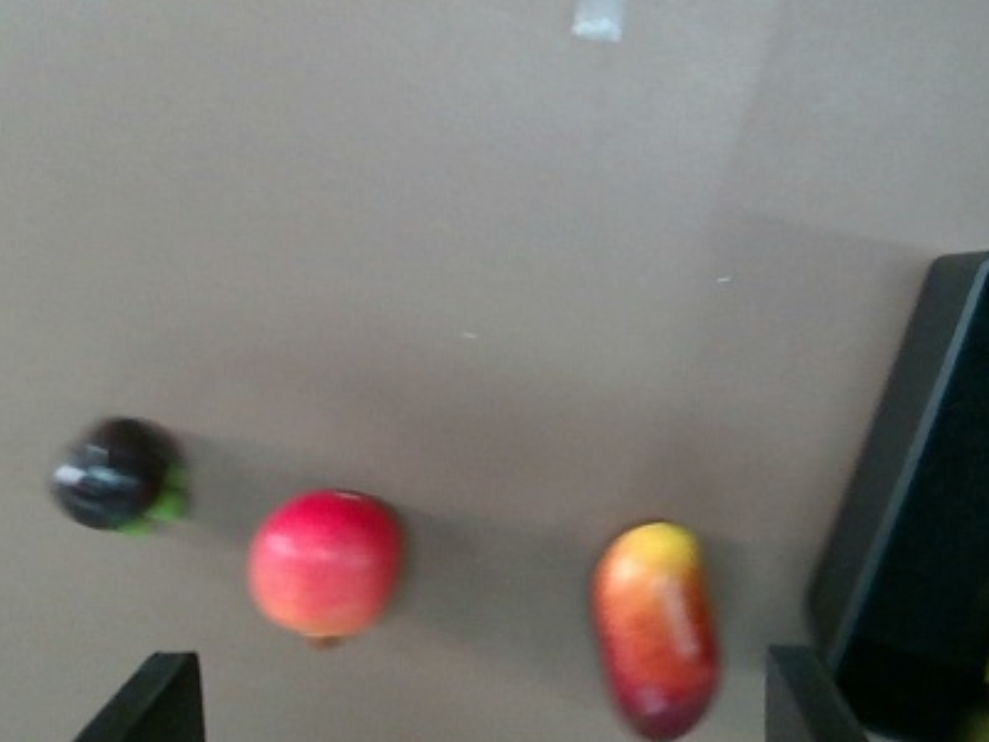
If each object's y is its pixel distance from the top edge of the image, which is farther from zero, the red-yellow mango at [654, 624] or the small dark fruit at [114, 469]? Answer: the red-yellow mango
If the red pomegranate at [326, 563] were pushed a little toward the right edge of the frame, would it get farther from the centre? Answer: no
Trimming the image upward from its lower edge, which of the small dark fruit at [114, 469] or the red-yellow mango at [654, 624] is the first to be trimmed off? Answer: the red-yellow mango
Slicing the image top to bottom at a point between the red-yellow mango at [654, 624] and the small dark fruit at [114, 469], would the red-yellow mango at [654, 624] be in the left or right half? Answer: right
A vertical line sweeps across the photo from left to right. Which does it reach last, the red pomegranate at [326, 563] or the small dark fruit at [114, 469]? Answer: the red pomegranate
